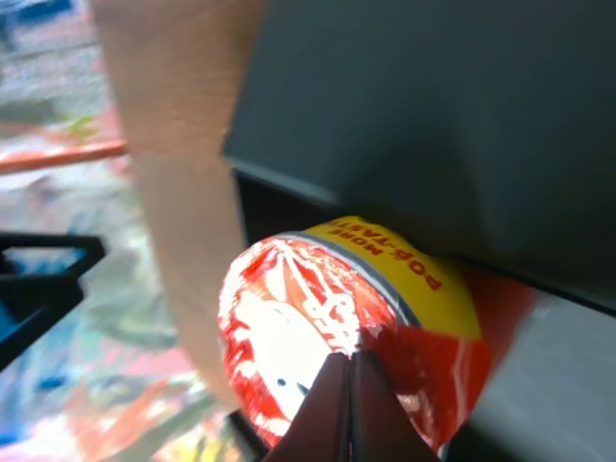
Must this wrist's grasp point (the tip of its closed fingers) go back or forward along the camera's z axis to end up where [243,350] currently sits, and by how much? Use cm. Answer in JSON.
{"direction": "forward", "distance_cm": 3.2}

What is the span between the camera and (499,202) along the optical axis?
0.078 meters

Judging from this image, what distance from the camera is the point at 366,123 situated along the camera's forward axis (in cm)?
10.9

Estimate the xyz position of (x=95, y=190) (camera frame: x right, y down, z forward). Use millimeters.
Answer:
(-517, -99, 1064)

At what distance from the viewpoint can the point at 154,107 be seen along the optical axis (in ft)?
1.811

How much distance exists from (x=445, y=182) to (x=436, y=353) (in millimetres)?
38

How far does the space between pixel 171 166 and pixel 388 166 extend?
513mm

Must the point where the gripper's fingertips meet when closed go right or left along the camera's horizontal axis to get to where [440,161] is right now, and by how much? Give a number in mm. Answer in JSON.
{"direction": "right", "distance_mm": 21}

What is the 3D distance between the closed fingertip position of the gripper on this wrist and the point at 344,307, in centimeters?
1.7

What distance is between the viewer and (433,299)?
0.309 feet

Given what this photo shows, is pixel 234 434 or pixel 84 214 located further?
pixel 84 214

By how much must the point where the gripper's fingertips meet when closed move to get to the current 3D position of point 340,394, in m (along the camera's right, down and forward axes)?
(-0.003, -0.007, -0.024)

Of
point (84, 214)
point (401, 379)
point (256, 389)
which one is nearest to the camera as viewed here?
point (401, 379)

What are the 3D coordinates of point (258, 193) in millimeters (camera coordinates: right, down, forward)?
(-19, -15, 168)

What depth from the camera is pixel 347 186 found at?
0.374ft

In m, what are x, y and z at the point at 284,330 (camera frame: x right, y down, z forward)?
(-0.006, 0.027, 0.113)

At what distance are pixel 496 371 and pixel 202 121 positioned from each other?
0.348 metres

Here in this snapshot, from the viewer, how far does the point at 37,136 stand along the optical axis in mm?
975

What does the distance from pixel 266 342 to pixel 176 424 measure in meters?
1.418

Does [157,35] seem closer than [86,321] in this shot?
Yes

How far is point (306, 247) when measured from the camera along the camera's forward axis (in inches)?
4.04

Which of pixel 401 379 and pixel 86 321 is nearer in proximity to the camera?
pixel 401 379

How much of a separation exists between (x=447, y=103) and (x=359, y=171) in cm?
3.0

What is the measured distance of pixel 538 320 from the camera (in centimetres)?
16.0

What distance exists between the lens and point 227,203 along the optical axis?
42.4 centimetres

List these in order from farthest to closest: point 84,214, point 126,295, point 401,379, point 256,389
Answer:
1. point 126,295
2. point 84,214
3. point 256,389
4. point 401,379

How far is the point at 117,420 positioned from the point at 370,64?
1396 millimetres
